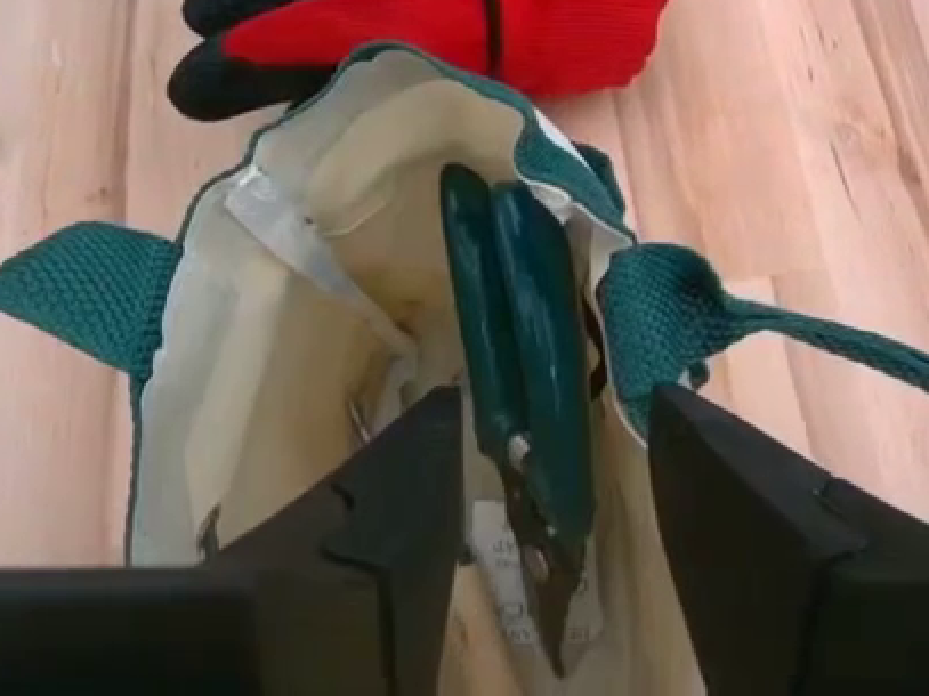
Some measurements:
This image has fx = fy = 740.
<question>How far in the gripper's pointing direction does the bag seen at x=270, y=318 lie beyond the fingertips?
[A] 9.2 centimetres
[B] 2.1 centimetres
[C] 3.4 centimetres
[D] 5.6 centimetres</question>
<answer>D</answer>
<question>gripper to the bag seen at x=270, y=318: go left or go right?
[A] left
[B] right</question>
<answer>A</answer>
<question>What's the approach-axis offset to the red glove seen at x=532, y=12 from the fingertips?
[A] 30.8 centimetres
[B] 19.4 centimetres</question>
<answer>B</answer>
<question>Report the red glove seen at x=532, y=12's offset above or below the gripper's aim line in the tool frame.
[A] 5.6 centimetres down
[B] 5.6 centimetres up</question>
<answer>B</answer>
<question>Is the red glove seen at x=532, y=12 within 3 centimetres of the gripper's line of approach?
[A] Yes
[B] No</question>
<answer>B</answer>
